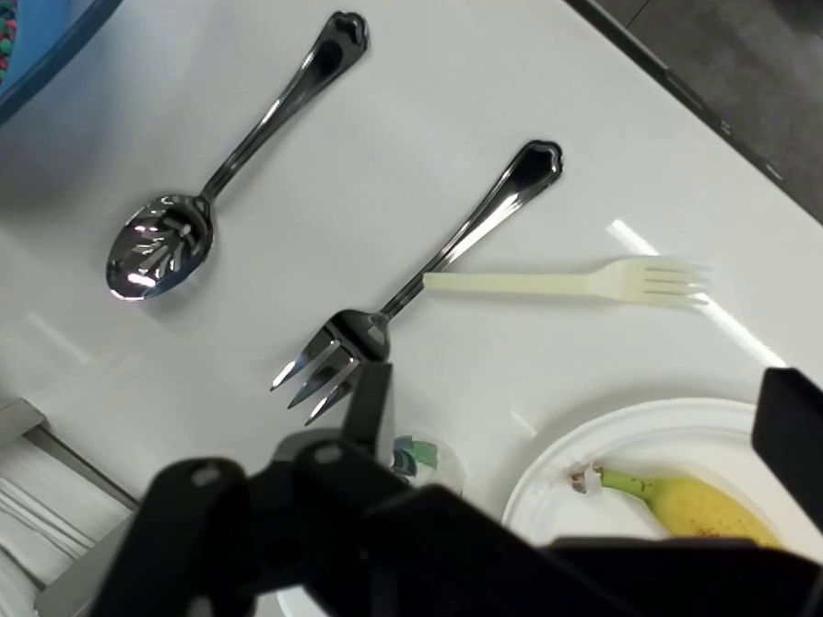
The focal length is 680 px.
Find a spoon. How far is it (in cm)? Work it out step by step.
Location: (170, 235)
Opposite edges: (113, 294), (369, 37)
Apparent size = sqrt((369 - 113)^2 + (294 - 37)^2) = 363 px
Actual size: about 21.2 cm
Distance from the camera = focal length * actual size / apparent size = 680 * 21.2 / 363 = 39.7 cm
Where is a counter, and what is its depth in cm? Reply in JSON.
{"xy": [340, 194], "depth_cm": 38.2}
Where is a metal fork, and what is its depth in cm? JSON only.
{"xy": [472, 232], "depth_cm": 36.9}
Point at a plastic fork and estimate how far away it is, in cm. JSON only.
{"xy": [566, 284], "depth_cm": 37.0}
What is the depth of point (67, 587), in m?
0.407
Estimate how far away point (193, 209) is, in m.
0.393
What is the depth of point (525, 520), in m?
0.416
